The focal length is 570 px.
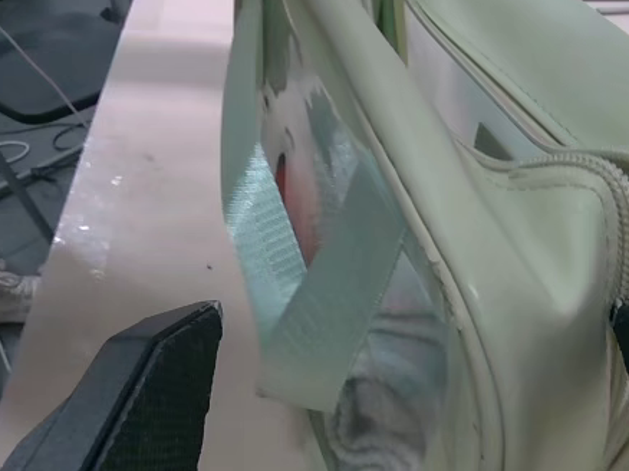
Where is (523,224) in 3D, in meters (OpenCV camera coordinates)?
(0.037, -0.002, 0.097)

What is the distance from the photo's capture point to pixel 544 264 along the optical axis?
0.089 m

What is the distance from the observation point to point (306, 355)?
0.130 meters

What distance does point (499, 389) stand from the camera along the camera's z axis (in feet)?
0.283

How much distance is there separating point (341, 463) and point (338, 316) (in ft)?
0.314

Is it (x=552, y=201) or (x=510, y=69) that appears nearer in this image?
(x=552, y=201)

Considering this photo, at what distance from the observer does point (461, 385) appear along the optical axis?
8.7 centimetres

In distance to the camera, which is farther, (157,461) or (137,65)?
(137,65)

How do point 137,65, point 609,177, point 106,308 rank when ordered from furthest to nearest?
point 137,65 → point 106,308 → point 609,177

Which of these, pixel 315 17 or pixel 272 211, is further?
pixel 272 211

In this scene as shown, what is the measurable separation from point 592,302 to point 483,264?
0.80 inches

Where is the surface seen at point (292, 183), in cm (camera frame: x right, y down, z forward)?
(-0.7, -1.7, 19.3)

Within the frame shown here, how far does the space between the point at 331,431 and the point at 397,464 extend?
3.7 cm

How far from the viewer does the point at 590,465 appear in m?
0.104

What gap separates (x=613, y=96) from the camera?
0.398 feet

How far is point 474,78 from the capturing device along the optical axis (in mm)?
141

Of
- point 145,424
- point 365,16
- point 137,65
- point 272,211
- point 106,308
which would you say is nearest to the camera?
point 145,424

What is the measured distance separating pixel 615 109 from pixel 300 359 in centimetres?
8.9

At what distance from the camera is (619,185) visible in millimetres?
93

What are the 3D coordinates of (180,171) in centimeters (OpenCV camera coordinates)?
(-7.7, -3.6, 33.8)

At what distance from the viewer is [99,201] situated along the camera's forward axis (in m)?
0.313

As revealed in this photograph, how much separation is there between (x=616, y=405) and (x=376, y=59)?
79 mm
